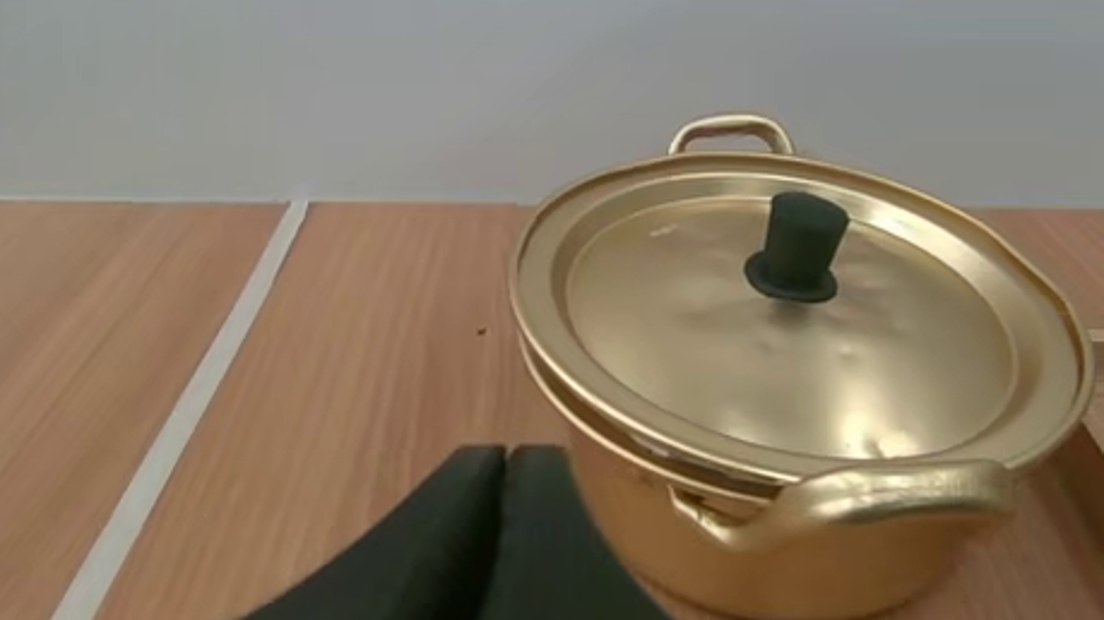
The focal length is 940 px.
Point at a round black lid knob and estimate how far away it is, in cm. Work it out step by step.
Location: (790, 270)
Endpoints: (787, 298), (806, 194)
Size in pixels = √((806 − 787)² + (298 − 194)²) = 106 px
Physical size ≈ 3.1 cm
Distance from the camera = focal length × physical size / size in pixels = 940 × 3.1 / 106 = 27.5 cm
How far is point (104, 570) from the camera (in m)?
0.277
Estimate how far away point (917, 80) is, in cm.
46.0
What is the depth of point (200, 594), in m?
0.270
